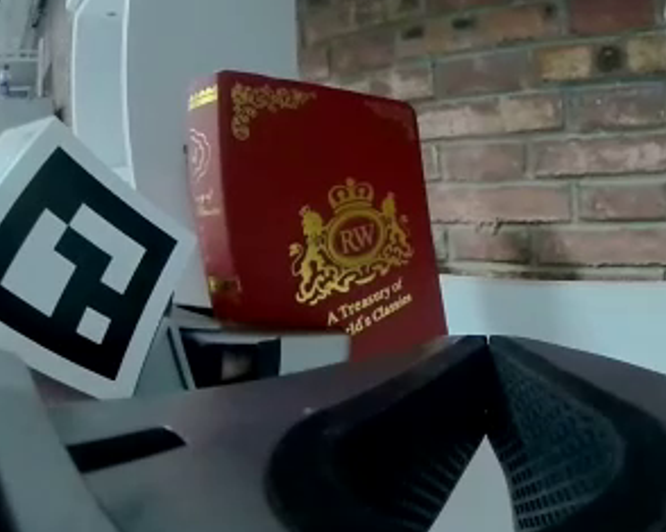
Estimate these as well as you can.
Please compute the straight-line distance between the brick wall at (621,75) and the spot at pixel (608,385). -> 0.386 meters.
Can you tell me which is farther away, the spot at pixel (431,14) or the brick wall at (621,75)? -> The spot at pixel (431,14).
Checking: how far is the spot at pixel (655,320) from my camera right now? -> 0.265 meters.
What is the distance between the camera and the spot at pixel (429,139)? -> 0.441 meters.
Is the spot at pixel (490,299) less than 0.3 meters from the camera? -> Nope.
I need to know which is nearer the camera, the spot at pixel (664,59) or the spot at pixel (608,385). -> The spot at pixel (608,385).
